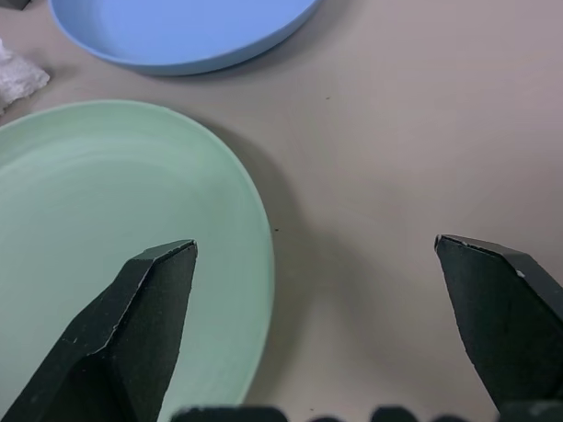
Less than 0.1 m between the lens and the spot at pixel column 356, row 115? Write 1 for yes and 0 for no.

0

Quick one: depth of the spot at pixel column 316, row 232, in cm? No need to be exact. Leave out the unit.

16

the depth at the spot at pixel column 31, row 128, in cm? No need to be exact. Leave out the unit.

19

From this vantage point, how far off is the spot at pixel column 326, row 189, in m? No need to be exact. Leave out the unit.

0.17

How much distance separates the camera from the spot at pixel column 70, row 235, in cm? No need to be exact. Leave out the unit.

18

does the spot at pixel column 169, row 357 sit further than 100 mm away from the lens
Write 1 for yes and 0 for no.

0

